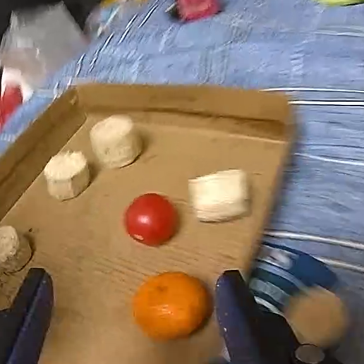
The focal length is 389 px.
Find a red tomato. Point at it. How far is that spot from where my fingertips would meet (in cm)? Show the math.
Where the fingertips would meet: at (135, 282), depth ≈ 12.9 cm
Red tomato: at (151, 218), depth ≈ 22.6 cm
Ahead = object depth - fingertip depth = 22.6 - 12.9 = 9.7 cm
Right of the fingertips ≈ 1.0 cm
Down from the fingertips ≈ -1.2 cm
Straight-line distance = sqrt(ahead^2 + right^2 + down^2) = sqrt(9.7^2 + 1.0^2 + (-1.2)^2) = 9.8 cm
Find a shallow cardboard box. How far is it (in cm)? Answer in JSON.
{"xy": [182, 104], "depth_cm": 29.8}
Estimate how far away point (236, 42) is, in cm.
36.8
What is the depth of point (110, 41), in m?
0.46
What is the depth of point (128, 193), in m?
0.28
